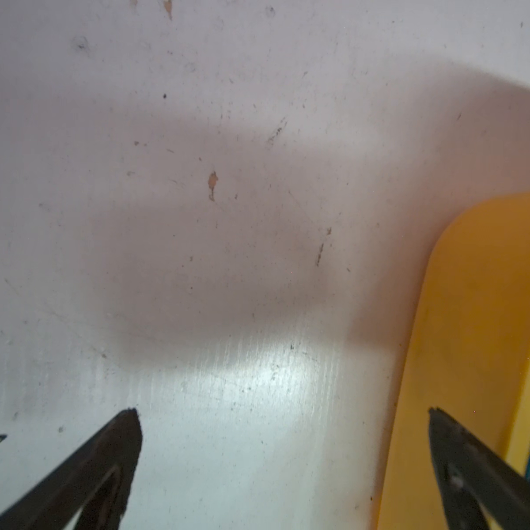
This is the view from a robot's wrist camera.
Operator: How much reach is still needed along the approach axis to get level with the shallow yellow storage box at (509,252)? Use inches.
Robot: around 1.0 in
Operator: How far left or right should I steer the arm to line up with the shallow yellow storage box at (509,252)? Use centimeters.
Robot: right 7.6 cm
